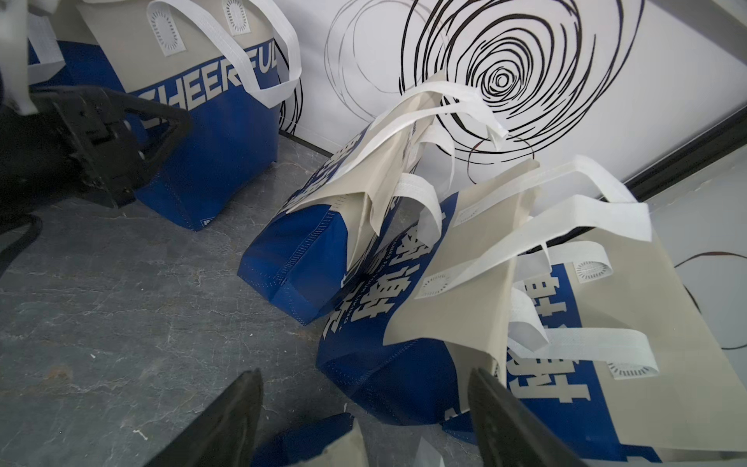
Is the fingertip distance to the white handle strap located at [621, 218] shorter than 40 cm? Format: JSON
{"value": true}
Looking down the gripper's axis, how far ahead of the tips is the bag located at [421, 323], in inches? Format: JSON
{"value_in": 2.4}
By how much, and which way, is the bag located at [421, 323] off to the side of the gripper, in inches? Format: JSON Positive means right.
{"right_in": 1.3}
